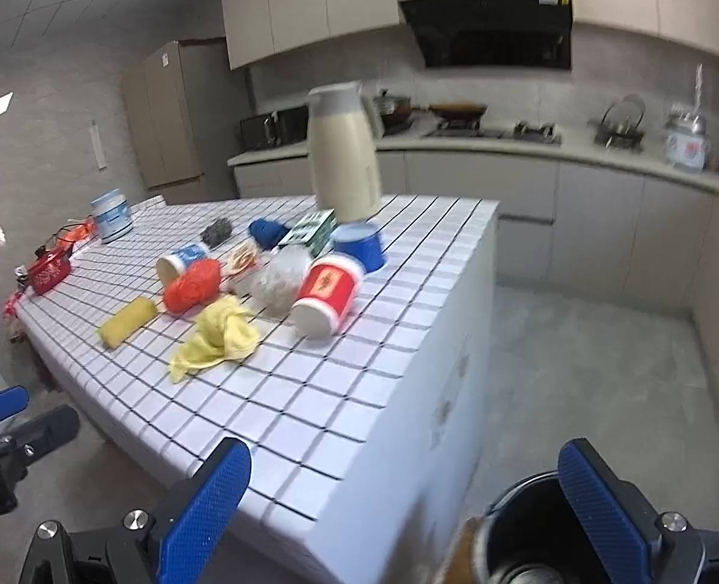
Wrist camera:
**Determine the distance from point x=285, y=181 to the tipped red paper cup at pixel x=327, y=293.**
206.9 cm

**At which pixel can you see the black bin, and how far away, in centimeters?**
x=543, y=571, 44.3 cm

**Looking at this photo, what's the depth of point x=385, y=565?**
37.7 cm

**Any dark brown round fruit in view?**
No

